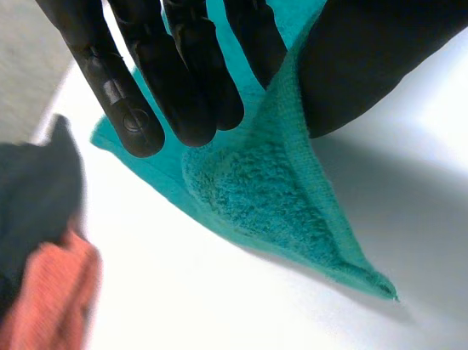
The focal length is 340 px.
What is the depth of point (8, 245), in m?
0.286
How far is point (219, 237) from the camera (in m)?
0.237
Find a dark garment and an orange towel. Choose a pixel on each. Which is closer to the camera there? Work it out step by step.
Dark garment: at (45, 183), depth ≈ 40.1 cm
Orange towel: at (45, 319), depth ≈ 26.3 cm
Compare the depths: 26.3 < 40.1
Closer: orange towel
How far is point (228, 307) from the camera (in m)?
0.213
